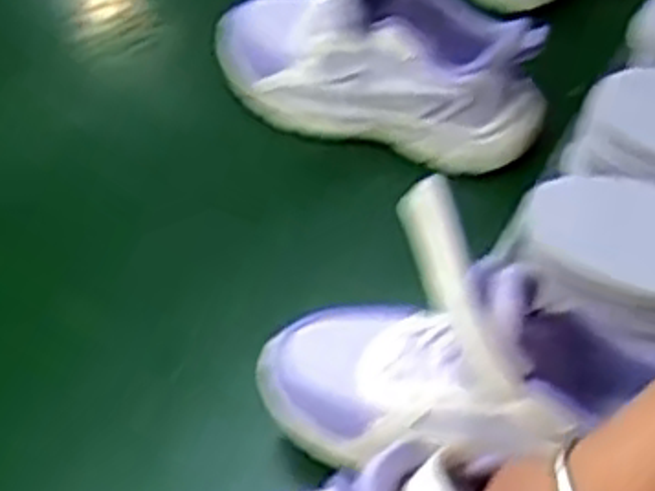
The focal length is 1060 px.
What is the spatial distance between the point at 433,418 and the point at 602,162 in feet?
0.679

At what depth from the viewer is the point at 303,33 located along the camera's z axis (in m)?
0.746

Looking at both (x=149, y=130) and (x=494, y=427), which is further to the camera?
(x=149, y=130)

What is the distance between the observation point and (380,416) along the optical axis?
21.09 inches

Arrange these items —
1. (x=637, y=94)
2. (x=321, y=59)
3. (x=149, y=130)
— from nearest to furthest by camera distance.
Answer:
(x=637, y=94), (x=321, y=59), (x=149, y=130)

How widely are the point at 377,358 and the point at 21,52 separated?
0.427 metres

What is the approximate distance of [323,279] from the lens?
78.1 cm

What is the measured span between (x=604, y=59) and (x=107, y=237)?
42.2 cm

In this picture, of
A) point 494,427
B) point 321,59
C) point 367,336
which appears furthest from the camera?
point 321,59

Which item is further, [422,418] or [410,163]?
[410,163]

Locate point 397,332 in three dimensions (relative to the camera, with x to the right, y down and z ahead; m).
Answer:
(0.037, 0.046, 0.561)

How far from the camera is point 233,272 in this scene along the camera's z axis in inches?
31.36

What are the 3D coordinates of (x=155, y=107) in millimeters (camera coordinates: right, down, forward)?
(-133, -107, 815)

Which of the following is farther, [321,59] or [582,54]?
[582,54]

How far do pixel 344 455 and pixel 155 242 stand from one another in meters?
0.295

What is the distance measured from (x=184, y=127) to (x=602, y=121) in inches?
12.54

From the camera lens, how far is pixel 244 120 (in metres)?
0.784

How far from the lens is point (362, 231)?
0.755 m

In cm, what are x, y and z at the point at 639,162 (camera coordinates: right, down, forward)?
(18.0, -4.8, 60.6)

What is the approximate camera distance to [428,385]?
51.7 centimetres

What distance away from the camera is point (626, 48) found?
737mm

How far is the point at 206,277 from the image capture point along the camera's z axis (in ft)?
2.641

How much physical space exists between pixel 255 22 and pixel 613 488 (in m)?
0.495
